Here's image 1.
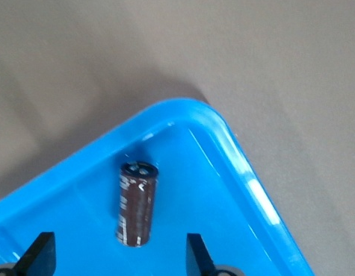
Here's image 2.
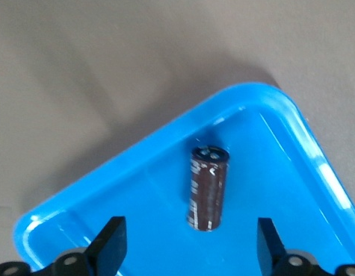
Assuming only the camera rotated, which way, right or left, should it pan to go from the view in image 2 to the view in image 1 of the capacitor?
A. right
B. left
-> A. right
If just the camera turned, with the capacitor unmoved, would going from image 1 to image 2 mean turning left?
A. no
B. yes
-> B. yes
